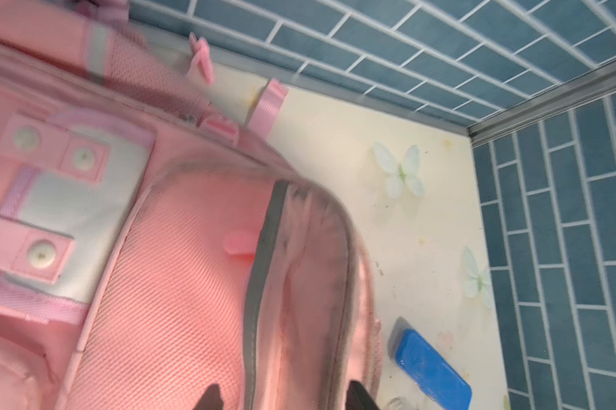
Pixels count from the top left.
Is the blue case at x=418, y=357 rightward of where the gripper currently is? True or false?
true

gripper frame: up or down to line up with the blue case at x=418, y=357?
down

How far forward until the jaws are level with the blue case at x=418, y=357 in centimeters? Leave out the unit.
20.9

